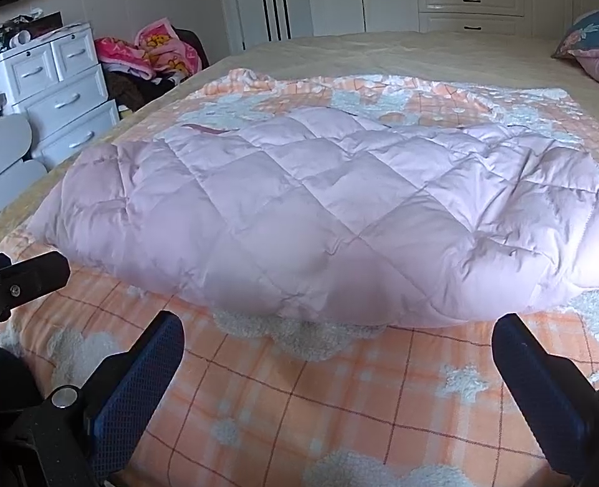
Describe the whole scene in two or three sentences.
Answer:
A pale pink quilted item lies on an orange checked cover with fluffy white patches, spread over a large bed-like surface. White drawers and a pile of brightly coloured fabric are at the upper left, with more white furniture along the back. Two dark gripper fingers reach in from the bottom corners.
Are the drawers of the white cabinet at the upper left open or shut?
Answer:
Shut
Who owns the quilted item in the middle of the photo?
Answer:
The photo can't show who owns it.
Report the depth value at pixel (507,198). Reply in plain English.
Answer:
The camera sees pixel (507,198) at a depth of 279 millimetres.
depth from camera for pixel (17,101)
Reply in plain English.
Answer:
From where the picture was taken, pixel (17,101) is about 1147 millimetres away.
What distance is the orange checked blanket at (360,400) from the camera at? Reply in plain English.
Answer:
From where the picture was taken, the orange checked blanket at (360,400) is about 257 millimetres away.
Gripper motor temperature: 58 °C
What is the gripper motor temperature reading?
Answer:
58 °C
